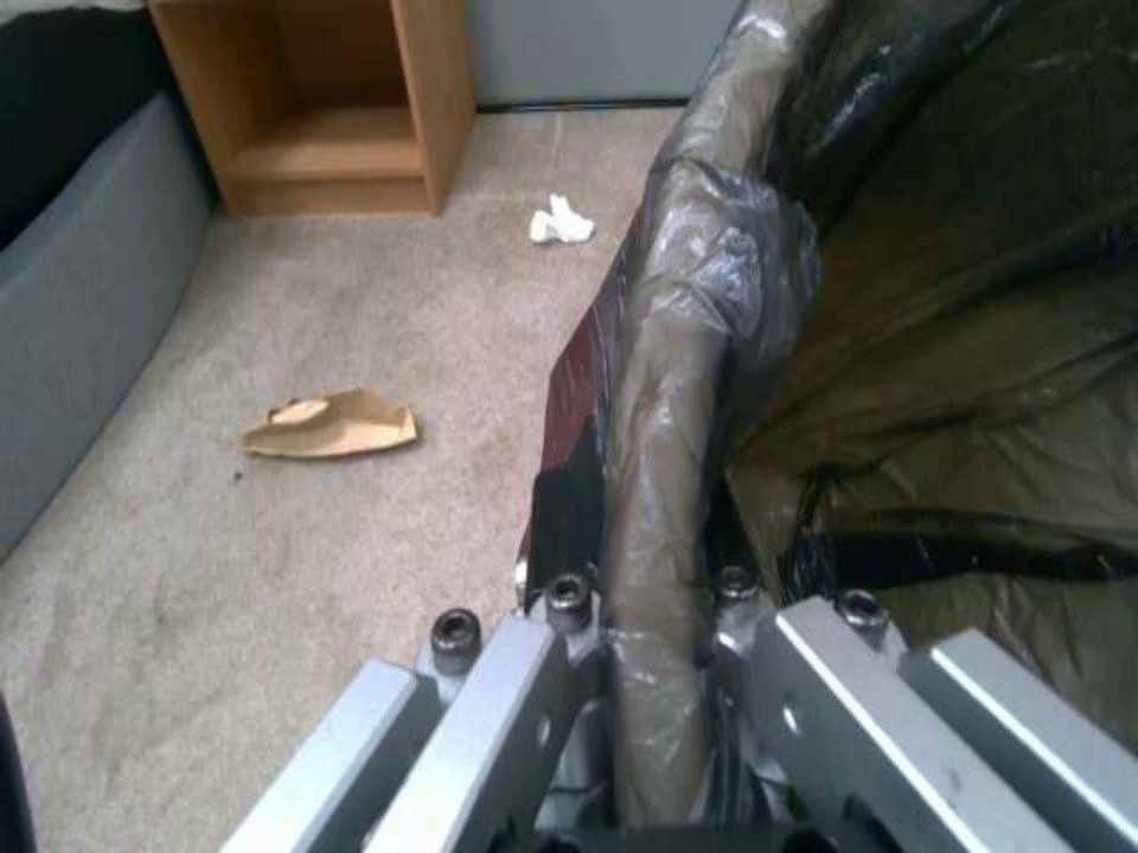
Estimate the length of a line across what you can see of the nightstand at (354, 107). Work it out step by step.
Actual span ≈ 45.6 cm
Edges: (187, 107), (474, 107)
Span in pixels = 474 − 187 = 287 px
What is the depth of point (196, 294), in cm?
88.6
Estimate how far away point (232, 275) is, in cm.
91.0
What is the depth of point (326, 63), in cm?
109.2
